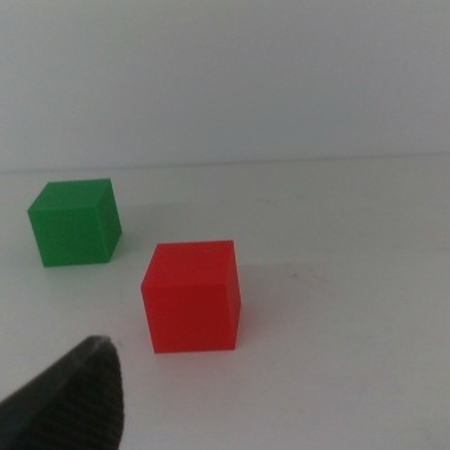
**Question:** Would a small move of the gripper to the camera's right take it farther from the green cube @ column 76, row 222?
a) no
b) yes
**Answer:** b

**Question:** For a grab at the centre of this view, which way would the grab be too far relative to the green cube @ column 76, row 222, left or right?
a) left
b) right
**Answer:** b

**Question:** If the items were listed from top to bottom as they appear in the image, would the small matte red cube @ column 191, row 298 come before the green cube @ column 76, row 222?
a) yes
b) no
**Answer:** b

